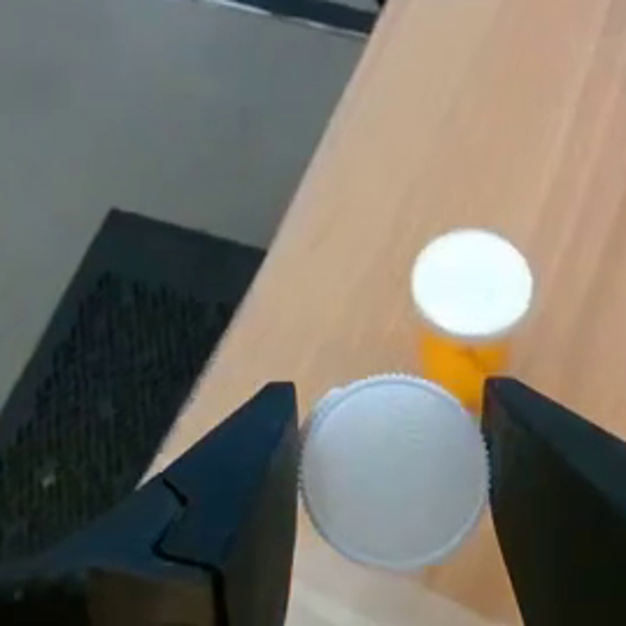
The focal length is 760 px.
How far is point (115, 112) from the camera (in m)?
1.594
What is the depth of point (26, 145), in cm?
157.8
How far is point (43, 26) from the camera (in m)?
1.731
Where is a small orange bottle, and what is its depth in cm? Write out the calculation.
Location: (468, 275)
Edge pixels: (414, 297), (511, 332)
Apparent span = √((511 - 414)² + (332 - 297)²) = 103 px
Physical span ≈ 2.2 cm
Distance from the camera = focal length · physical span / apparent span = 760 · 2.2 / 103 = 16.2 cm
